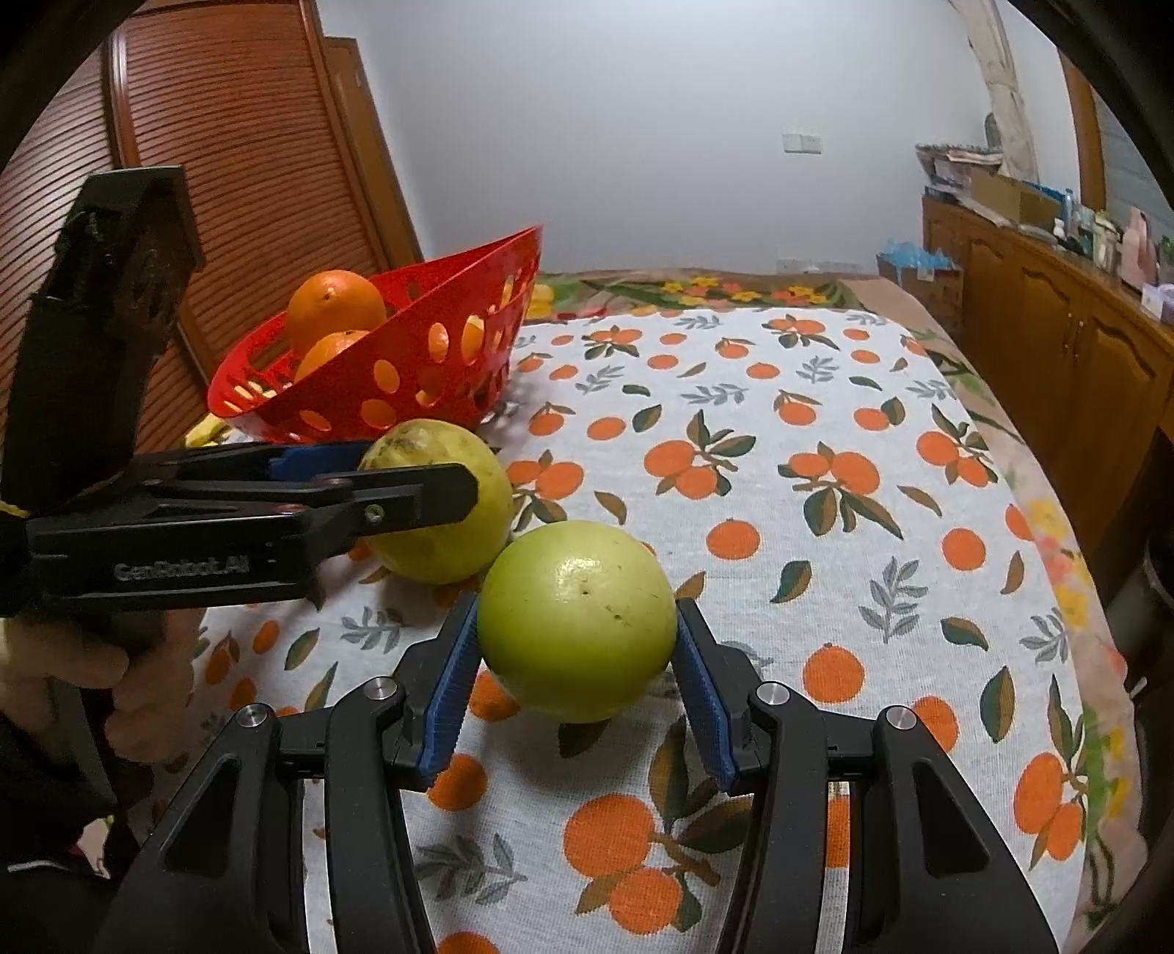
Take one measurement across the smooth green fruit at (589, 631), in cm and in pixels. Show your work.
Physical size ≈ 4.7 cm
Edges: (499, 554), (651, 684)
Size in pixels = √((651 - 499)² + (684 - 554)²) = 200 px
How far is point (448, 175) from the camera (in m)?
1.827
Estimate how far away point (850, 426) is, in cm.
19.8
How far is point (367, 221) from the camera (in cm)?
110.4
